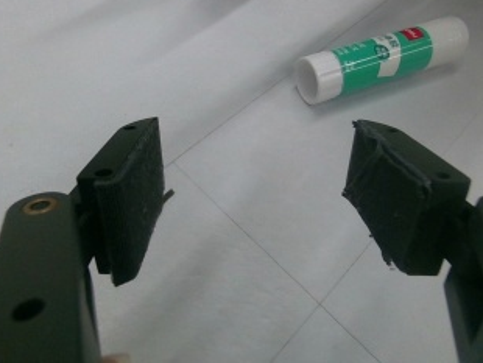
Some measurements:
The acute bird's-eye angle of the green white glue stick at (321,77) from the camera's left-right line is 19 degrees.
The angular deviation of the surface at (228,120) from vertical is 90 degrees.
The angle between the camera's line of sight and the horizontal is 61 degrees.
